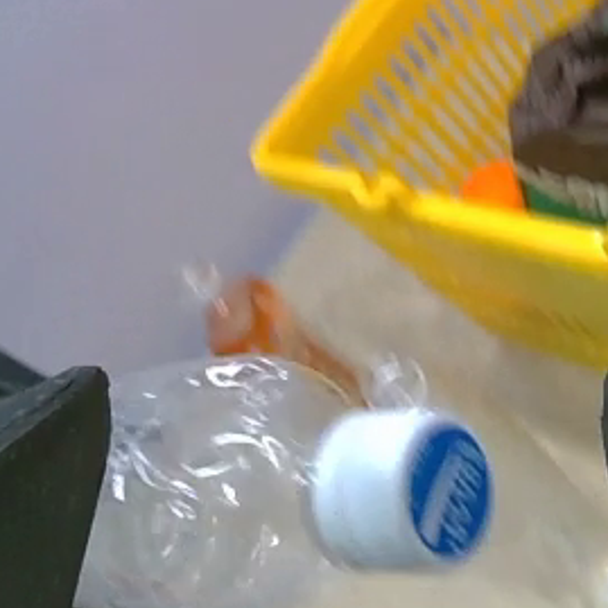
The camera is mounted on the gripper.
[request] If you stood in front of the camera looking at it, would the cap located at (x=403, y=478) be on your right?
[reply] no
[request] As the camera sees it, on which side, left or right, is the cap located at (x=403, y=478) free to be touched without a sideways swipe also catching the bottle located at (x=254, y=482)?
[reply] right
